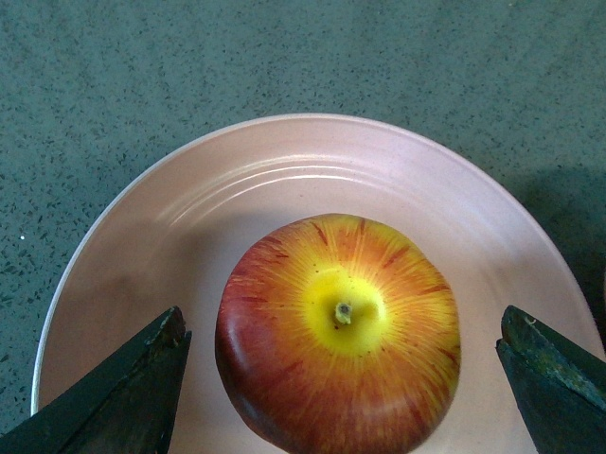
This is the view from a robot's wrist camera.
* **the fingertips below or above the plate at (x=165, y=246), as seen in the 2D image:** below
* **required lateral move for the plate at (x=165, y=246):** left
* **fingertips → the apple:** 0.6 in
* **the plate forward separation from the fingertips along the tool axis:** 2.1 in
